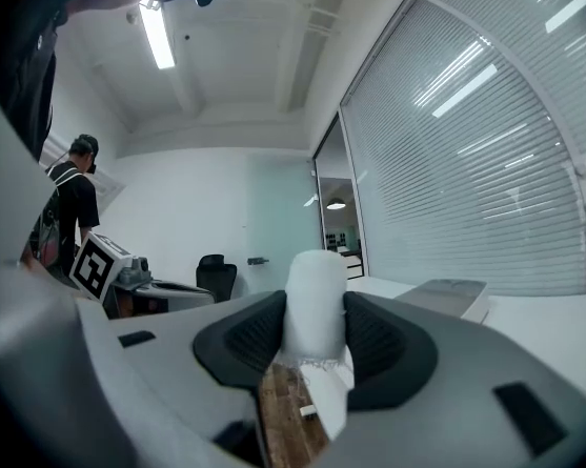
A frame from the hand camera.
Q: Tell me the distance between the camera and the spot at pixel <249, 178>. Measure in m. Just the number.
A: 1.86
Q: Could you estimate how far the spot at pixel <283, 209> is from the camera (m)? Just the number.
A: 1.88
Q: Compute the depth of the spot at pixel <181, 200> in camera coordinates. Measure in m. Just the number.
A: 1.77
Q: depth of the spot at pixel <310, 89>
Measure in m. Just the number.
A: 1.68
Q: Tell me the distance from the viewpoint to the spot at pixel <239, 201>. Measure in m. Just the number.
A: 1.83
Q: what depth is the spot at pixel <337, 119> at
Measure in m. Just the number.
A: 1.24
Q: Distance of the spot at pixel <345, 166> from the lens (m)? Just the number.
A: 2.05
